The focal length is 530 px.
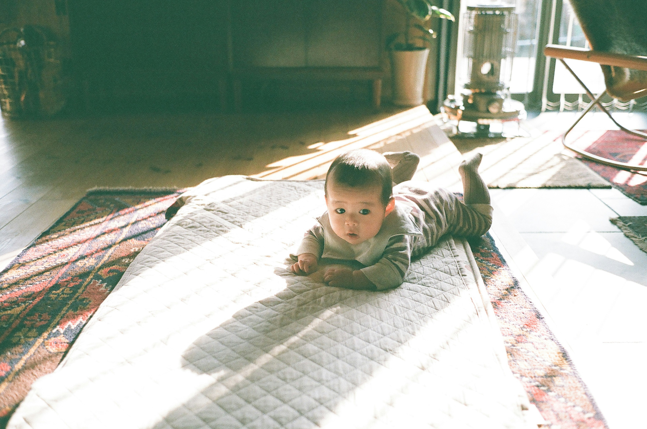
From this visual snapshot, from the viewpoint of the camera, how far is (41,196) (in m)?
2.37

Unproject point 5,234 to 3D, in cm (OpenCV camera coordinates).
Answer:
(-118, 8, 196)

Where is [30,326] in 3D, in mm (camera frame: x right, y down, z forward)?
(-768, 295, 1385)

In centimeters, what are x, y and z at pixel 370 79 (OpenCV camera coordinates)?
(36, -105, 412)

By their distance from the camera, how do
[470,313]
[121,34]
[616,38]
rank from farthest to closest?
1. [121,34]
2. [616,38]
3. [470,313]

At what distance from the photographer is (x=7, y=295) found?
153 cm

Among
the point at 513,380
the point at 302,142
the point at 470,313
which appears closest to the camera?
the point at 513,380

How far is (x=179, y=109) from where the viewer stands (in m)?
4.20

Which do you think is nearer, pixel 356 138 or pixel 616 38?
pixel 616 38

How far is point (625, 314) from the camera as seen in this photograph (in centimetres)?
146

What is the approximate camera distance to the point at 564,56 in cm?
233

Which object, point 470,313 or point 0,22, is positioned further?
point 0,22

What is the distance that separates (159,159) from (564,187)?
209 centimetres

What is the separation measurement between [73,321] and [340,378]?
0.77 meters

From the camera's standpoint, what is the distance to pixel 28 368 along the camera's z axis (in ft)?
4.02

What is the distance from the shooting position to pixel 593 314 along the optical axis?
1.46 m

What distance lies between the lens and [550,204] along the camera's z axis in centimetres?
227

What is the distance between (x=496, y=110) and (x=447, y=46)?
3.16 ft

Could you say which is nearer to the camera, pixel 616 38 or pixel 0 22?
pixel 616 38

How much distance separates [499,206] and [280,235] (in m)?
1.01

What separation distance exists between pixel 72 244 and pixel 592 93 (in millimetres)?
3757

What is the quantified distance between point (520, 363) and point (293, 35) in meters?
3.29

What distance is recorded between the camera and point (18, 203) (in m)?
2.28
